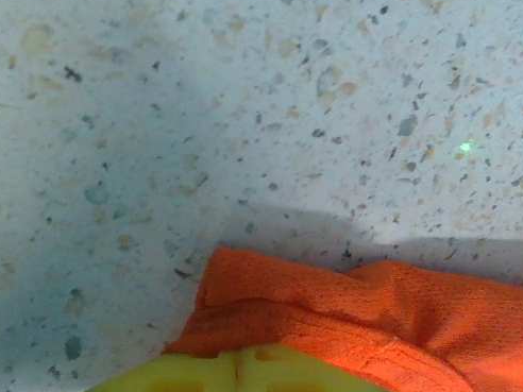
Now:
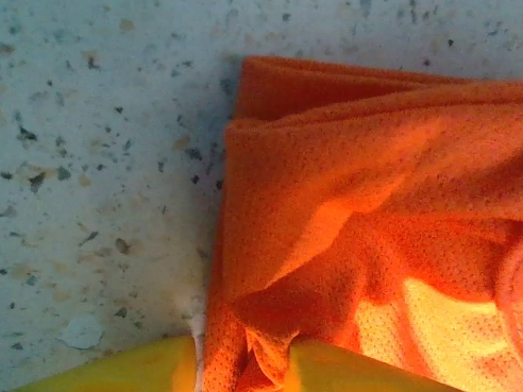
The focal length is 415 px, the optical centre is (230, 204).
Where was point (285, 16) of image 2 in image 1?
[494, 206]
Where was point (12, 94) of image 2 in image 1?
[353, 230]
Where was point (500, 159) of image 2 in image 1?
out of view
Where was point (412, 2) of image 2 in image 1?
out of view
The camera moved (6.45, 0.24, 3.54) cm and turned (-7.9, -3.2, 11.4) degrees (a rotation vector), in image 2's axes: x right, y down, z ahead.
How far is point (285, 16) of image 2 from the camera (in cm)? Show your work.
In image 1: (494, 206)
Lens distortion: small
Corrected for the turn = (494, 206) rotated by (7.9, 3.2, -11.4) degrees = (522, 90)
Shift in x = 522 − 285 = 237 px
Pixels from centre = 522 − 230 = 292 px
Depth = (focal length × move right − pixels from centre × move ahead) / shift = (415 × 6.45 − 292 × 3.54) / 237 = (2676.75 − 1033.68) / 237 = 1643.07 / 237 = 6.9 cm
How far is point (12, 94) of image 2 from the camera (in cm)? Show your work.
In image 1: (353, 230)
Lens distortion: small
Corrected for the turn = (353, 230) rotated by (7.9, 3.2, -11.4) degrees = (376, 145)
Shift in x = 376 − 12 = 364 px
Pixels from centre = 376 − 230 = 146 px
Depth = (focal length × move right − pixels from centre × move ahead) / shift = (415 × 6.45 − 146 × 3.54) / 364 = (2676.75 − 516.84) / 364 = 2159.91 / 364 = 5.9 cm
